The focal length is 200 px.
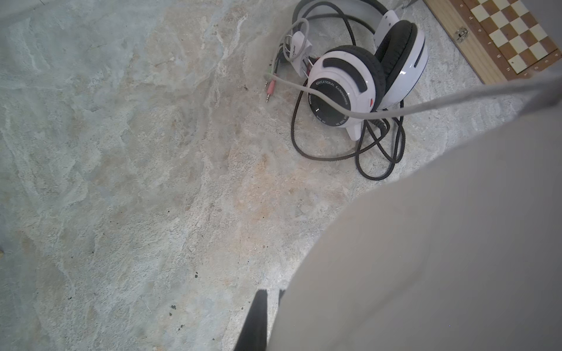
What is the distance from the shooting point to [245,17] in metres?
0.343

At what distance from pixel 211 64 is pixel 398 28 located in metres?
0.270

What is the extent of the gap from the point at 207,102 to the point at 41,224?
0.280 metres

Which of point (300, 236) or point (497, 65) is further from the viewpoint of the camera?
point (497, 65)

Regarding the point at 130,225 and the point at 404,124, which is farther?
the point at 404,124

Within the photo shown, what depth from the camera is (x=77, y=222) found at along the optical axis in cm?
27.4

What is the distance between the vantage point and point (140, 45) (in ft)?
1.058

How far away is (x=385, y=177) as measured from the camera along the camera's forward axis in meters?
0.313

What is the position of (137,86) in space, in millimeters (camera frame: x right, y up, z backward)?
(-212, 149, -311)

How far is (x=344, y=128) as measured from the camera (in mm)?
322

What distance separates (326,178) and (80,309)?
0.378 meters

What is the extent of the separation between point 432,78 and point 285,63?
263mm

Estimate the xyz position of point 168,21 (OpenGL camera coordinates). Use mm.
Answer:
(-174, 261, -332)

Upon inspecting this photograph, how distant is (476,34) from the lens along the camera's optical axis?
0.332 meters

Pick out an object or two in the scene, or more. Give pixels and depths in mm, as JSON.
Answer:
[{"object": "black-and-white headset", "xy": [358, 81], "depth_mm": 232}, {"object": "pink plug", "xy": [270, 86], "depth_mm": 318}]

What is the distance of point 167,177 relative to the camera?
292mm

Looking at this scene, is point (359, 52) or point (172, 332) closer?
point (359, 52)

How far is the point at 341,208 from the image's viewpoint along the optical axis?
30.1 cm
